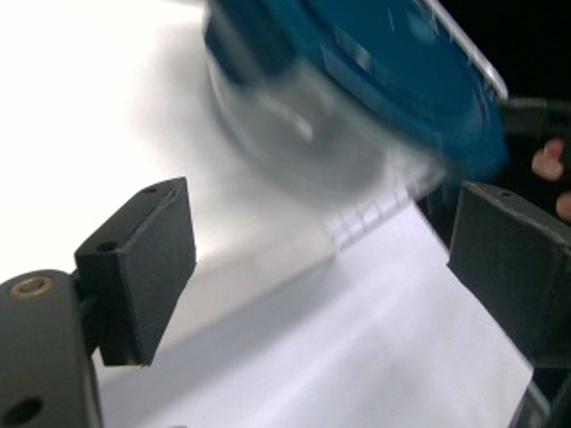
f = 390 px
1. How far away does pixel (107, 403) sit from the point where this was shot? Answer in a sentence.
It's roughly 273 millimeters from the lens.
2. Which object lies further away from the lens, pixel (491, 386) or pixel (47, 318)? Tell me briefly.
Farther: pixel (491, 386)
3. Pixel (79, 223) vs pixel (302, 295): is the first one nearer the camera? Write 1 for yes and 0 for no.
1
4. Give me the depth of pixel (165, 22). Answer in a sentence.
The depth is 513 millimeters.
5. How far from the camera would you say pixel (4, 61) is? Tell me briefly.
352 millimeters or so.
6. If you measured straight from pixel (165, 22) to pixel (79, 223) with a ruler, what would you get? Tell me briefly.
326 millimeters
